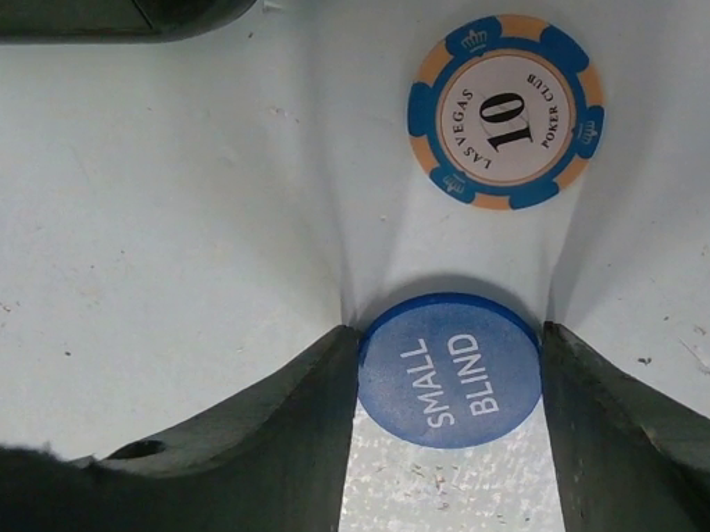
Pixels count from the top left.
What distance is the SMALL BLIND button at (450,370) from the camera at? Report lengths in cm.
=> 15.0 cm.
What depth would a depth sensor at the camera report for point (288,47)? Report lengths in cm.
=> 12.0 cm.
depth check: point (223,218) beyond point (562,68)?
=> Yes.
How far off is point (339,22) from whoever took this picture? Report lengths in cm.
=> 11.6 cm.
